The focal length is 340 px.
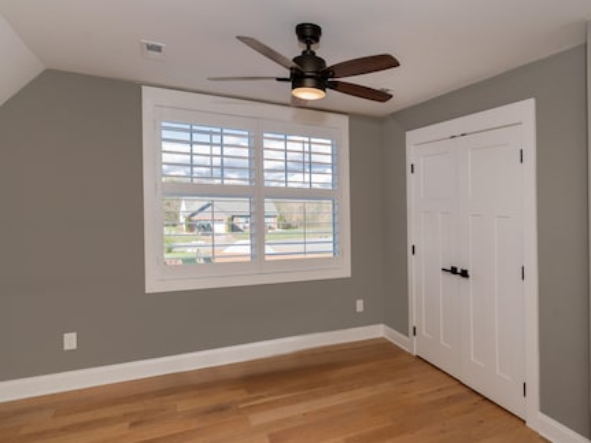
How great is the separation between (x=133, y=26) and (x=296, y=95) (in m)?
1.05

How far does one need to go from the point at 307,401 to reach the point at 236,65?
2.57 metres

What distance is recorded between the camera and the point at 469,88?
2.71 meters

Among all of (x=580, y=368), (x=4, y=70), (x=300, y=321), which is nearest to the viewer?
(x=580, y=368)

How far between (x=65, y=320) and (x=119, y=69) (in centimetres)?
201

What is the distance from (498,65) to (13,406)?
4315 mm

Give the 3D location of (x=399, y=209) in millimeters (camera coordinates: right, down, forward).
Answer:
(1129, -135, 3576)

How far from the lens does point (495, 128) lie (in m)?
2.47

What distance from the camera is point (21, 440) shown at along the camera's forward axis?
2300mm

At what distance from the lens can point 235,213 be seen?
10.8ft

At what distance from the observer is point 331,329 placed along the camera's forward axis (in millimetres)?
3684

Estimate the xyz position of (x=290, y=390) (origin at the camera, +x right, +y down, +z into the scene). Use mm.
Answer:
(-31, 1368, 2807)

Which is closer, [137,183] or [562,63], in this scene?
[562,63]

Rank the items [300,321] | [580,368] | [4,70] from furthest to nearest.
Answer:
[300,321] > [4,70] > [580,368]

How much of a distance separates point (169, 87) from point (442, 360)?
11.3 feet

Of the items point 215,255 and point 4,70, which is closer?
point 4,70

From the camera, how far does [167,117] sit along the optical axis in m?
3.06

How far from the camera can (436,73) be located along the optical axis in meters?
2.54

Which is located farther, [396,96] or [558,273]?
[396,96]

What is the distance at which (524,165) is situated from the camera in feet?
7.42

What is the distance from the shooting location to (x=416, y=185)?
3317 millimetres

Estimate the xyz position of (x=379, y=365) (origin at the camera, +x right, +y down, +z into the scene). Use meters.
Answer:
(0.80, 1.35, 3.18)

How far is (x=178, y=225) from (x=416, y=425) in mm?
2443
